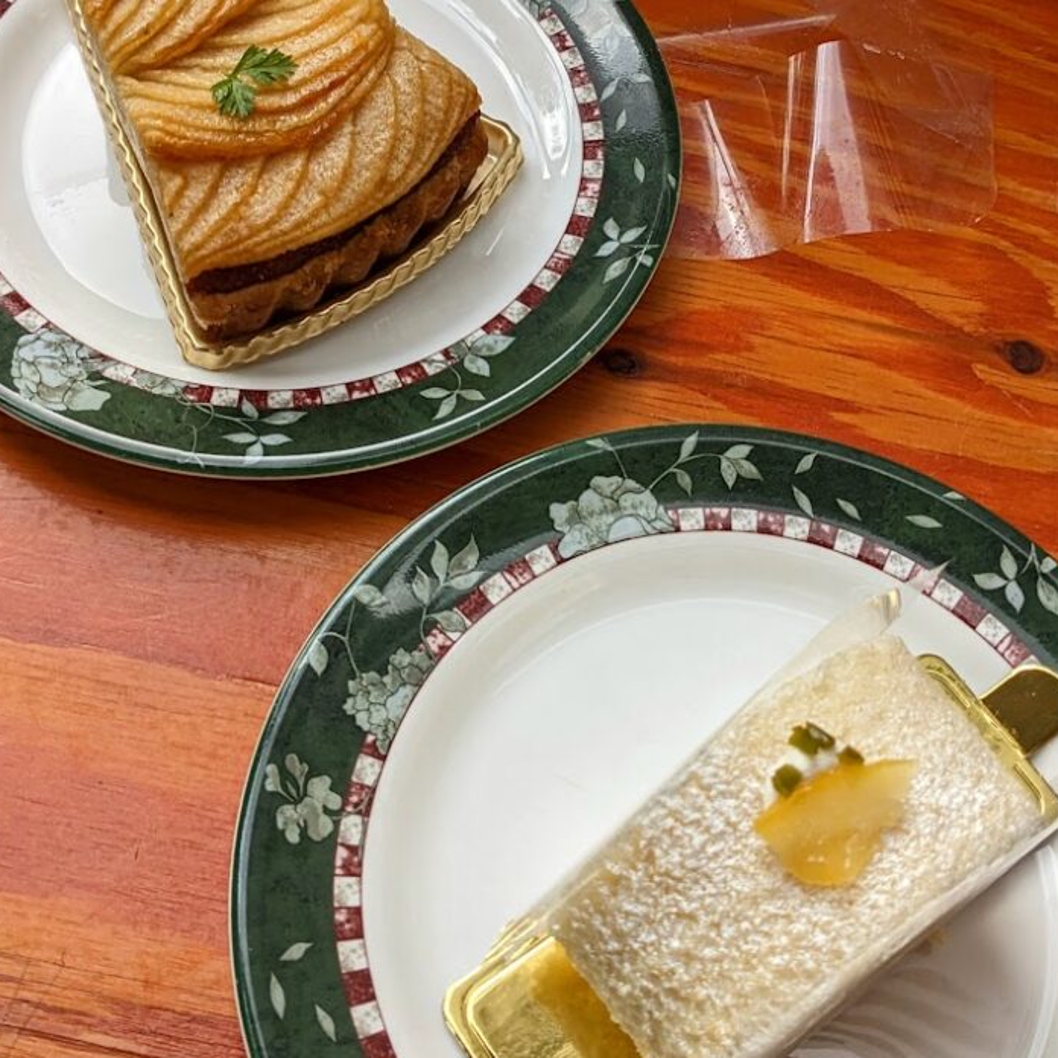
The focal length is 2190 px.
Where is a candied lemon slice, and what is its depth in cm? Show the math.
Location: (835, 821)
Edges: (777, 858), (914, 768)
Size in the image = √((914 − 777)² + (858 − 768)²) = 164 px
Real size ≈ 2.8 cm
Depth = focal length × real size ÷ size in the image = 2190 × 2.8 ÷ 164 = 37.4 cm
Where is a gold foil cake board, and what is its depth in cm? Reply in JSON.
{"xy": [582, 1040], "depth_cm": 39.8}
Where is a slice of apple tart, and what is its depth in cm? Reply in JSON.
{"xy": [259, 102], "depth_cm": 45.1}
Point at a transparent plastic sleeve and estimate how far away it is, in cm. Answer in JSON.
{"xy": [817, 110], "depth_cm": 52.9}
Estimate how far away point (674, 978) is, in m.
0.374
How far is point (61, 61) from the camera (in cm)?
50.4
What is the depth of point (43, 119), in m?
0.495
